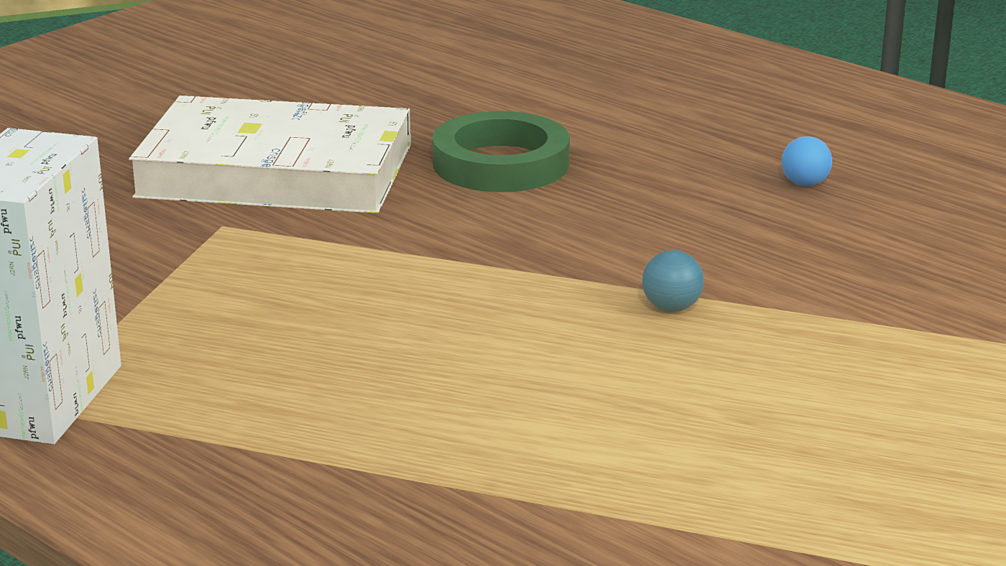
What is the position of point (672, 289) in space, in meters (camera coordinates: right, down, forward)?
(0.116, 0.004, 1.280)

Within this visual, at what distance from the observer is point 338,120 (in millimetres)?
1529

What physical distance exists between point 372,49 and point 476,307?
0.53 meters

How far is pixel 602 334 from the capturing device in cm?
127.7

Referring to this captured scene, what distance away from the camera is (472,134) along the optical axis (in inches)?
61.18

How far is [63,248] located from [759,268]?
51.0 centimetres

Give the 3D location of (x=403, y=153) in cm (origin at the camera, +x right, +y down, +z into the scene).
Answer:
(-8.2, -10.7, 154.8)

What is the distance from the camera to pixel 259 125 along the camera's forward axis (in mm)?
1519

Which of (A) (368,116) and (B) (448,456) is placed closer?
(B) (448,456)

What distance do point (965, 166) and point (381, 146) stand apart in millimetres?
477

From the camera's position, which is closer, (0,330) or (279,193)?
(0,330)

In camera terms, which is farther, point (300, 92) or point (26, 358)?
point (300, 92)

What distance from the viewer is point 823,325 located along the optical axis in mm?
1290

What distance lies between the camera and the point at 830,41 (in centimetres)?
380.1

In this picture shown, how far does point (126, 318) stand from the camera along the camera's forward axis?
4.252ft

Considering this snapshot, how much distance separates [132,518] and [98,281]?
0.585 feet

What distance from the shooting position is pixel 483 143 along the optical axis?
1.56 meters
